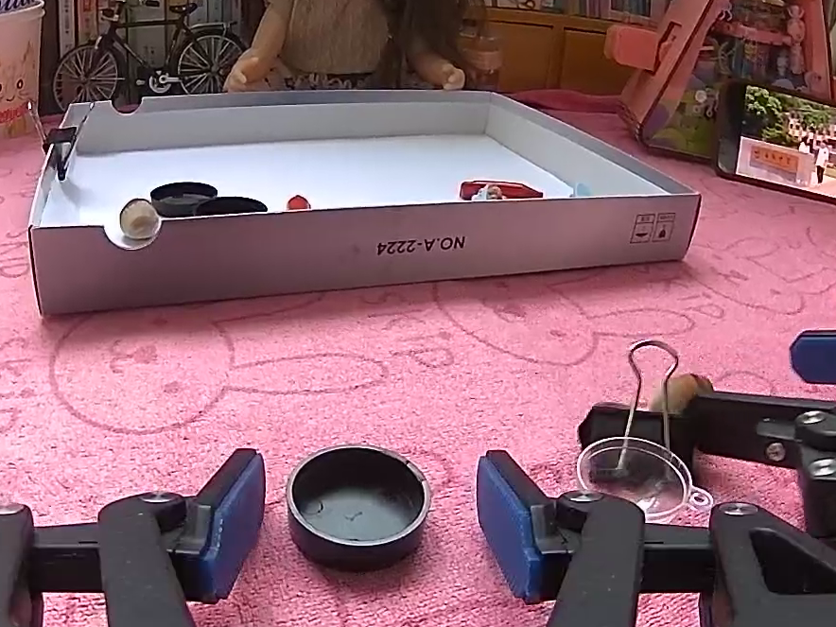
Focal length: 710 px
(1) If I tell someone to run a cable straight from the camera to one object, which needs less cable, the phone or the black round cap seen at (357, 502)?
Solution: the black round cap
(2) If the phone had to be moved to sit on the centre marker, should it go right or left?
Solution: left
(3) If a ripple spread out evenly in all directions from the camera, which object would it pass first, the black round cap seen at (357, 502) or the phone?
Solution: the black round cap
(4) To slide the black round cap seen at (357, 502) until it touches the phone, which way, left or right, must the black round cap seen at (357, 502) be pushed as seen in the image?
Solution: right
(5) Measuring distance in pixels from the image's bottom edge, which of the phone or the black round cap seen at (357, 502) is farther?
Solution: the phone
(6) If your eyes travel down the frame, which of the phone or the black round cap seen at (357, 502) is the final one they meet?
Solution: the black round cap
